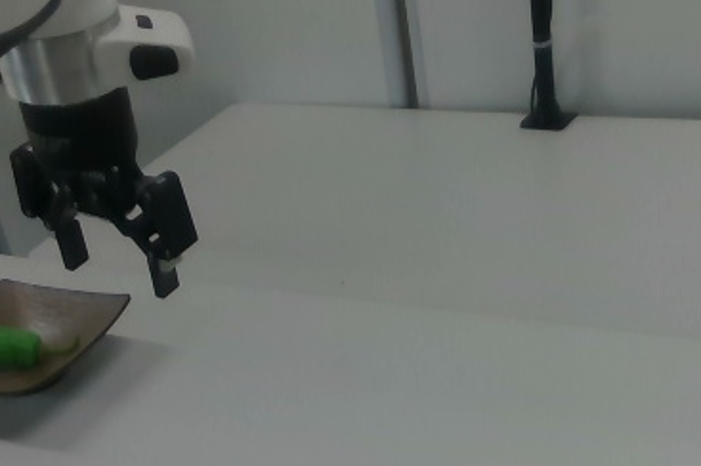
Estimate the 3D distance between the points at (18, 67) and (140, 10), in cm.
10.2
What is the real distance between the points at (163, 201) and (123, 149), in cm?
4.6
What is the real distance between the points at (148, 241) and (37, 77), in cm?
14.5
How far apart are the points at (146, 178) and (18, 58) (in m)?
0.122
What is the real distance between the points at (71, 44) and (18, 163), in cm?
15.2
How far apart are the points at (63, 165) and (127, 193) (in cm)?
4.9
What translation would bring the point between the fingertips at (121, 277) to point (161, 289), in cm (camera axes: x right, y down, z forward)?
3.8, 1.1, -3.2
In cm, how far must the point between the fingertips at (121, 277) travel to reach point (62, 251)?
5.2
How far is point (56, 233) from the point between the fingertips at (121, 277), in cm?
6.0
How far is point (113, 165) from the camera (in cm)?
82.5
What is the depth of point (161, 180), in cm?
82.9
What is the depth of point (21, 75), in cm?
76.9
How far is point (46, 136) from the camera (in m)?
0.804
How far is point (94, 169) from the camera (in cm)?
81.9
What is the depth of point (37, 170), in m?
0.883
